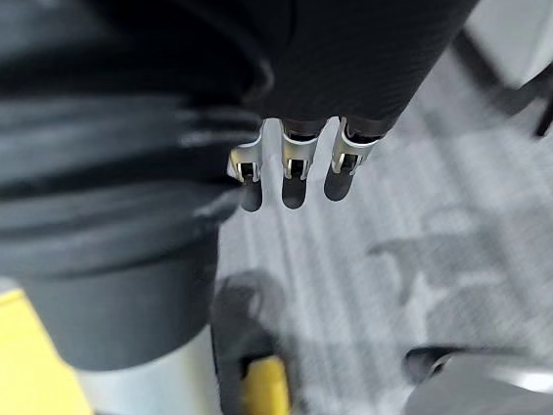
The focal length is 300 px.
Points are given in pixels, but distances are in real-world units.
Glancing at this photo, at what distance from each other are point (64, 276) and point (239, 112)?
0.038 m

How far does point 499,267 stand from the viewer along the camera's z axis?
1.654 ft

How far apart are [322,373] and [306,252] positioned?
9.26 inches

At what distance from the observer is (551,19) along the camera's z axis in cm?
31.3

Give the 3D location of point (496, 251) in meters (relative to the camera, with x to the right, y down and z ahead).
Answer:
(0.385, 0.077, 0.513)

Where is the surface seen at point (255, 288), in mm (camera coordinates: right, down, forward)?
(-46, 180, 650)

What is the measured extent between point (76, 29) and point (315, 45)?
0.040 meters

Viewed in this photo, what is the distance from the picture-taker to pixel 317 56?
63 mm

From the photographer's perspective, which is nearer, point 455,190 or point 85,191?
point 85,191

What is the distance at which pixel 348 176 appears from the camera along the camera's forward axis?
15.6cm

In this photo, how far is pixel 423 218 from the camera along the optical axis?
0.572 metres

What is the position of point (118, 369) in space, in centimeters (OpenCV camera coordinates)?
(-2.8, 2.9, 5.1)

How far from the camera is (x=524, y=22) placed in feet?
1.158

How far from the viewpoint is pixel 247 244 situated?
696mm

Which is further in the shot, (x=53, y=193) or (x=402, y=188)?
(x=402, y=188)

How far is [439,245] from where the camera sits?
546mm

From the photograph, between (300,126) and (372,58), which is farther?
(300,126)

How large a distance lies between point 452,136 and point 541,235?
0.238 meters

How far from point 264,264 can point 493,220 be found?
0.450 meters

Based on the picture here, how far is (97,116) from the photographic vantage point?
0.041 m

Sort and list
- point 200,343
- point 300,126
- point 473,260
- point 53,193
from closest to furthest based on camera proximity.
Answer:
1. point 53,193
2. point 200,343
3. point 300,126
4. point 473,260

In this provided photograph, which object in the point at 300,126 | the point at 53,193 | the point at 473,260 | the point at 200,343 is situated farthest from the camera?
the point at 473,260

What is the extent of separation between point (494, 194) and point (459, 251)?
12.5 cm
